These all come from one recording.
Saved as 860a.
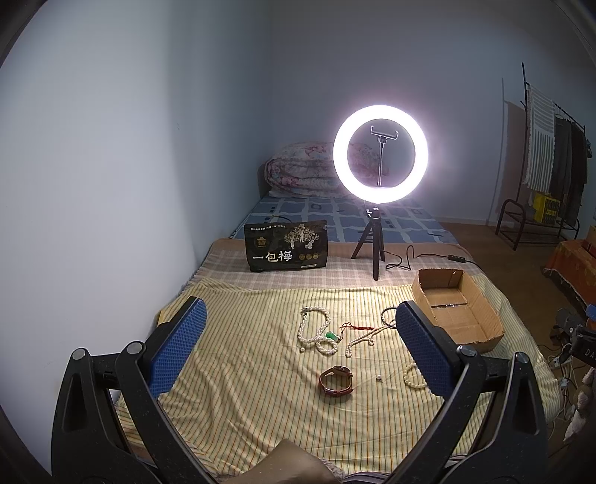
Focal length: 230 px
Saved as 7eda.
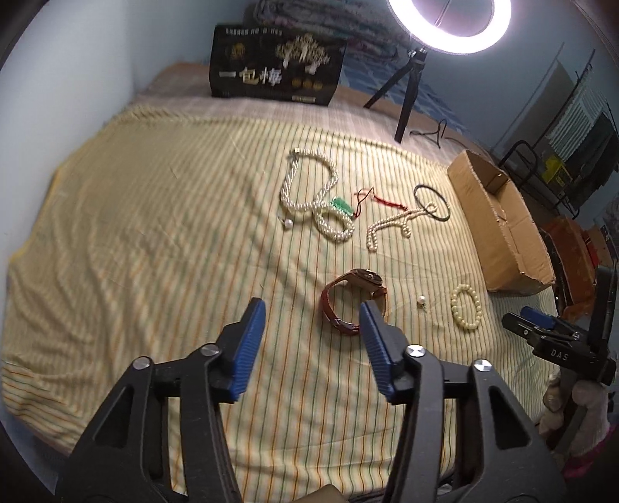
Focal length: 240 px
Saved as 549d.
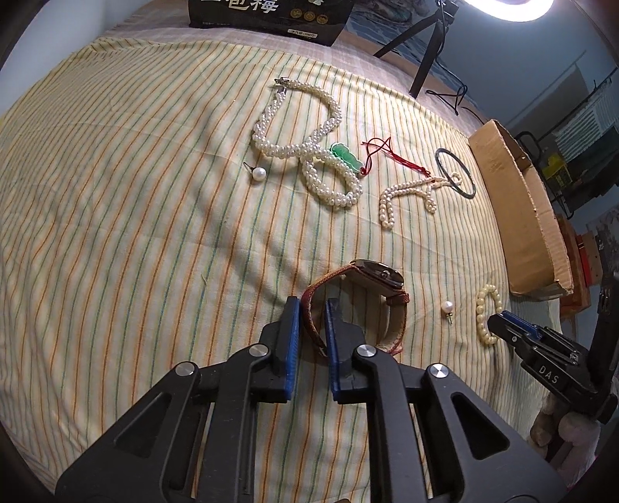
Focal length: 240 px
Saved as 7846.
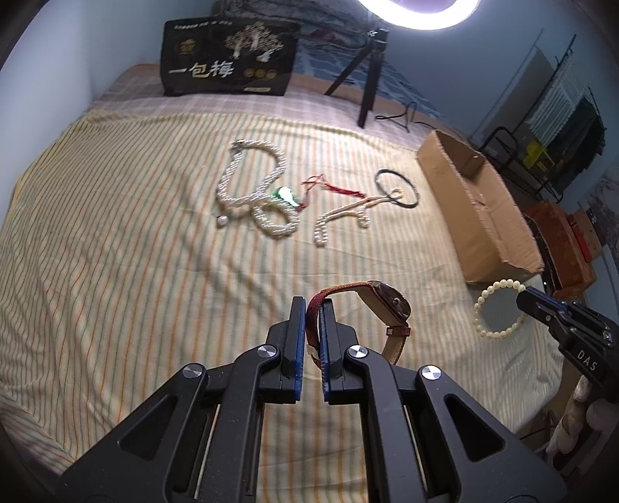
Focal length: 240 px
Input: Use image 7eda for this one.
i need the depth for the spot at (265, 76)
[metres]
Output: 0.341 m
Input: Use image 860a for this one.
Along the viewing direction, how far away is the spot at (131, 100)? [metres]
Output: 0.318 m
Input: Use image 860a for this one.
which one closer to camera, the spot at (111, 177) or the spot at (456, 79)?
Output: the spot at (111, 177)
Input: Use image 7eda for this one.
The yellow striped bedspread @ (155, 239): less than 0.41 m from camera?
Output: yes
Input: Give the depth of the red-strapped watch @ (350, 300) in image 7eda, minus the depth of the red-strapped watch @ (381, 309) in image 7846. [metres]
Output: 0.092 m
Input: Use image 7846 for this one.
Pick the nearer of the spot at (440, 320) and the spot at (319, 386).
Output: the spot at (319, 386)
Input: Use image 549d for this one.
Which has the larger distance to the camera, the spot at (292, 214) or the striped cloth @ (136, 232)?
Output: the spot at (292, 214)
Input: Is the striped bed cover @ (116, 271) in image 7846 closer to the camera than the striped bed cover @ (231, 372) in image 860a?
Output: yes
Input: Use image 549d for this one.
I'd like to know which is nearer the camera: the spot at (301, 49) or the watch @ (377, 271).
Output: the watch @ (377, 271)
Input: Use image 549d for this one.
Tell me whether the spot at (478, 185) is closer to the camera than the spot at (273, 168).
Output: no
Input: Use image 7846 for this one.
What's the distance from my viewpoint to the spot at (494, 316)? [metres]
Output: 0.238 m
